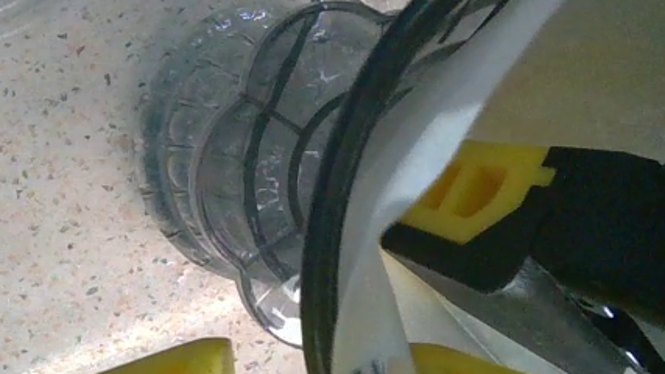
To crop the white coffee filter at x=619, y=42 out of the photo while keeping the dripper at x=327, y=246, which edge should you trim from: bottom or top?
A) bottom B) top
Answer:
B
Which way would a fan aimed from the dripper at x=327, y=246 at the white coffee filter at x=619, y=42 push the air, right or left as seen by the camera?
A) left B) right
Answer:
B
If the dripper at x=327, y=246 tows the white coffee filter at x=619, y=42 behind it, which way is the pair heading in the image, left or right?
A) right B) left
Answer:
B
